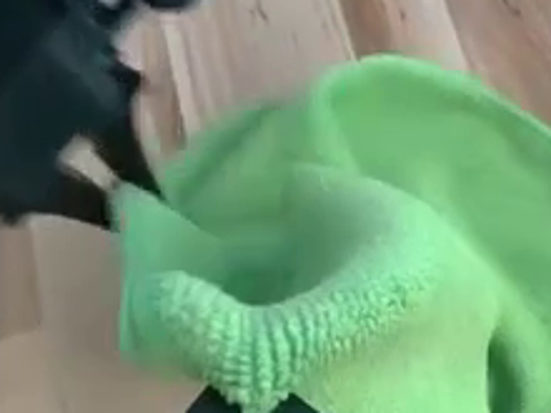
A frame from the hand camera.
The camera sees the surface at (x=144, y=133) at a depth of 40.1 centimeters.
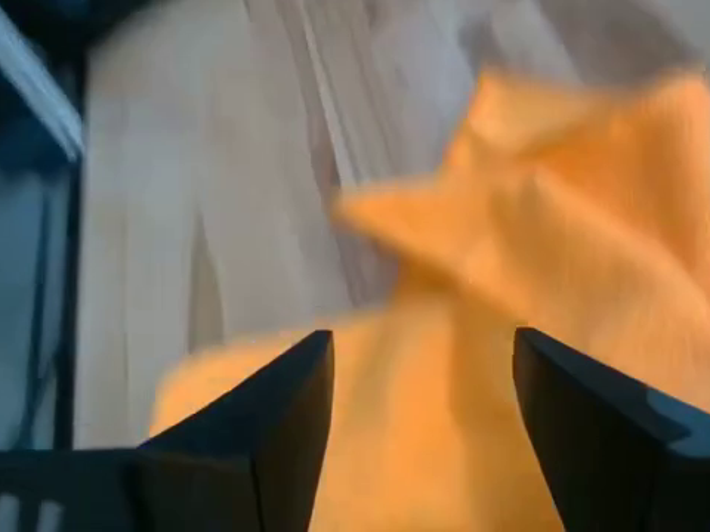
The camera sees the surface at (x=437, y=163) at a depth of 23.8 centimeters.
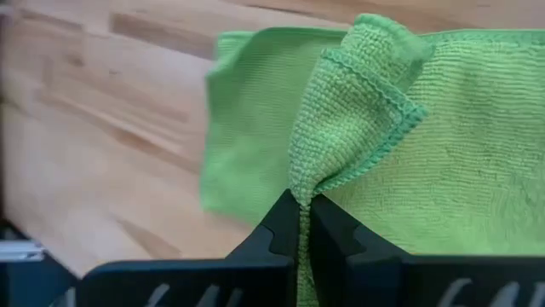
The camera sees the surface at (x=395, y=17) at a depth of 15.7 centimeters.
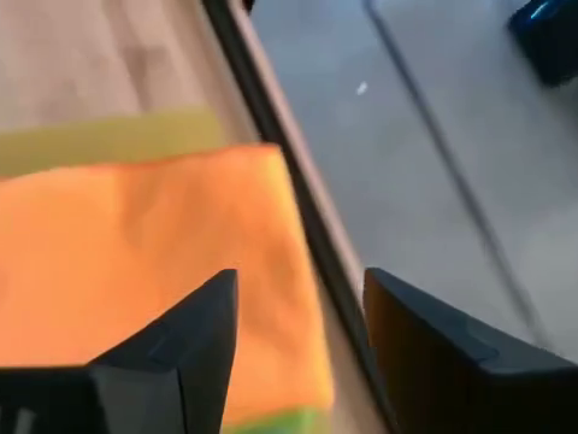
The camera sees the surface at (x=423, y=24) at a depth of 193.1 centimeters.
